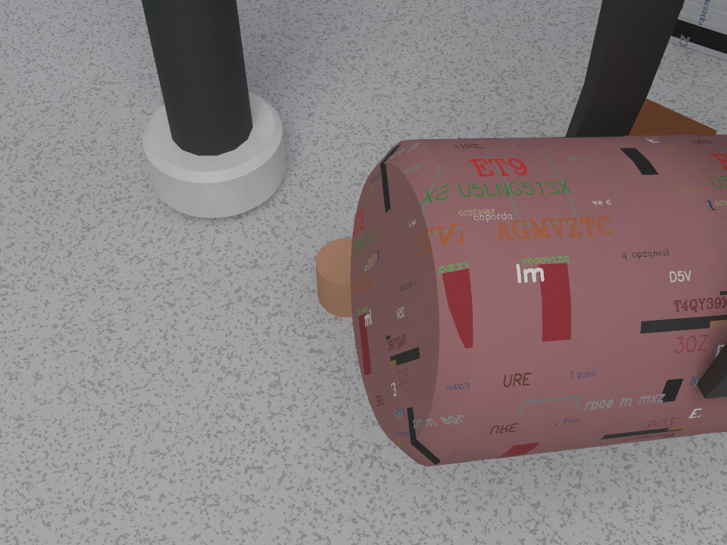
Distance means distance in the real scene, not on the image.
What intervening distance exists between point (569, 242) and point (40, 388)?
0.310 m

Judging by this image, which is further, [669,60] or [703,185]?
[669,60]

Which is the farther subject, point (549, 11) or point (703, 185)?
point (549, 11)

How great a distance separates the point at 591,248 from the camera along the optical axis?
23.3 centimetres

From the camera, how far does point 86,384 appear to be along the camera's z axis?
18.05 inches

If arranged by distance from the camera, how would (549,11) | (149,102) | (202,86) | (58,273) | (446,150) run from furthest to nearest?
(549,11)
(149,102)
(58,273)
(202,86)
(446,150)

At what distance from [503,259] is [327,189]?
1.046ft

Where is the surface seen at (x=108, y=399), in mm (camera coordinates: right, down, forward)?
(-120, 60, 453)

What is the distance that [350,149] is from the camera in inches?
21.93

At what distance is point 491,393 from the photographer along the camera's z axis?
0.752 ft

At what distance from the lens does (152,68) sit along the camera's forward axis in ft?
1.981

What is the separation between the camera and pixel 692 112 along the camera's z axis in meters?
0.574

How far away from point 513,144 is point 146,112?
0.371 metres

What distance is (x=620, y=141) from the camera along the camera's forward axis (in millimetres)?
265

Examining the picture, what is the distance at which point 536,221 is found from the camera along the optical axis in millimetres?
232

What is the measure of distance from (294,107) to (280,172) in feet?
0.220

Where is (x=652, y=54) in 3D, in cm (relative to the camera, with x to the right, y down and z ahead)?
(8.4, -6.3, 28.0)

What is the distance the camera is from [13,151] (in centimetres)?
55.8

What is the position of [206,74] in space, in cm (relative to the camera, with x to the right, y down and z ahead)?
(-7.5, -9.5, 46.4)

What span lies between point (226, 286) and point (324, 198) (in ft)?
0.257

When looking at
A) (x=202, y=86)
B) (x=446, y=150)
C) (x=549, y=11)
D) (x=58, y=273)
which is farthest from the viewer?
(x=549, y=11)

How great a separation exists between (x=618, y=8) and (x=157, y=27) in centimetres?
24.7

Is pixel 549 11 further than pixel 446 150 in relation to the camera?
Yes
